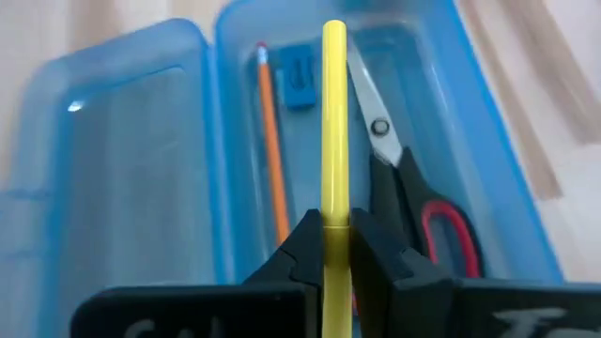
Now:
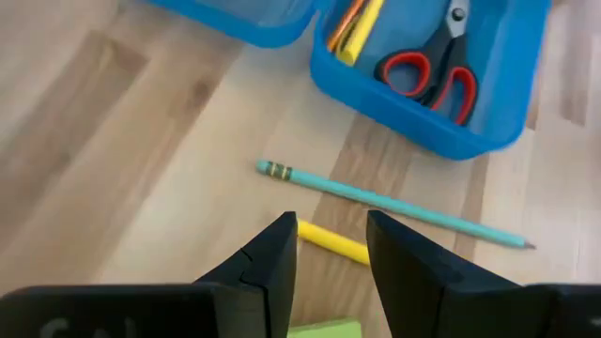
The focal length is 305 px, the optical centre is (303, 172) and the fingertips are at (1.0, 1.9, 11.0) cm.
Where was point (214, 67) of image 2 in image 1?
out of view
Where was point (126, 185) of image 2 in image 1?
out of view
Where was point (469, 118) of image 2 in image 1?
[481, 266]
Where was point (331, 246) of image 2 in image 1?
out of view
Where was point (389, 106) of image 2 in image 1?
out of view
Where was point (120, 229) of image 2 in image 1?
out of view
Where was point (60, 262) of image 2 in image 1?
out of view
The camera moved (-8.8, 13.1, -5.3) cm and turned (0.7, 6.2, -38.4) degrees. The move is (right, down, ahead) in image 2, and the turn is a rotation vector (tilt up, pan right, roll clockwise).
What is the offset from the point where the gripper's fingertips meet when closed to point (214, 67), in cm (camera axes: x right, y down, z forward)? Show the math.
Match in image 1: out of view, so can't triangulate
Estimated depth ≈ 20.1 cm
Right of the camera = (x − centre x) × depth ÷ focal length = (214 − 303) × 20.1 ÷ 305 = -5.9 cm
Down from the camera = (y − centre y) × depth ÷ focal length = (67 − 172) × 20.1 ÷ 305 = -6.9 cm
Offset = (right, down, depth) − fingertips = (-5.9, -6.9, 20.1) − (1.0, 1.9, 11.0) = (-6.9, -8.8, 9.1) cm
Between the fingers? no
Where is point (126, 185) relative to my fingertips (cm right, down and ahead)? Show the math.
Match in image 1: out of view, so can't triangulate
Estimated depth ≈ 17.1 cm
Right of the camera = (x − centre x) × depth ÷ focal length = (126 − 303) × 17.1 ÷ 305 = -9.9 cm
Down from the camera = (y − centre y) × depth ÷ focal length = (185 − 172) × 17.1 ÷ 305 = 0.7 cm
Offset = (right, down, depth) − fingertips = (-9.9, 0.7, 17.1) − (1.0, 1.9, 11.0) = (-10.9, -1.2, 6.1) cm
Between the fingers? no
